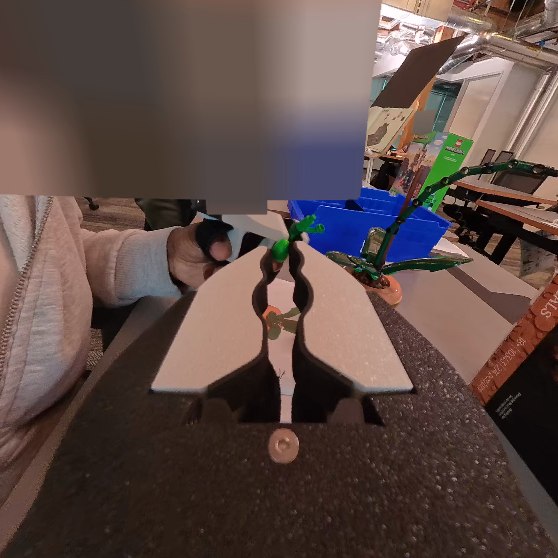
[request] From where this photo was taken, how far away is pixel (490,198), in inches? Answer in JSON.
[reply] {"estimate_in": 79.9}
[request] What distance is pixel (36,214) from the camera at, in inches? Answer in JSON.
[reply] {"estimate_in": 6.7}
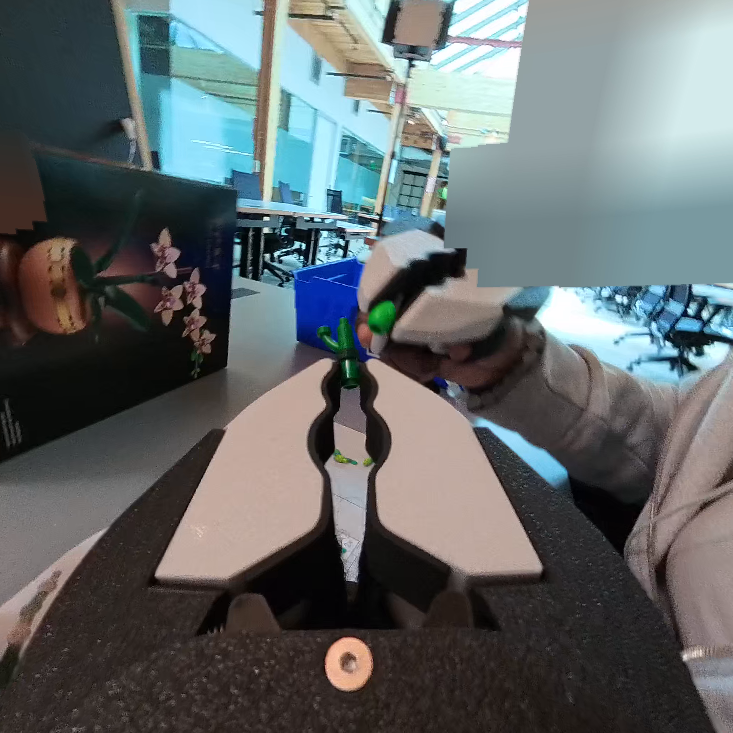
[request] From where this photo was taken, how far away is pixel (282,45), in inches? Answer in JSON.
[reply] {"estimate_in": 166.0}
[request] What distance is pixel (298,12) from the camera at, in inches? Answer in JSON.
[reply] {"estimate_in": 196.0}
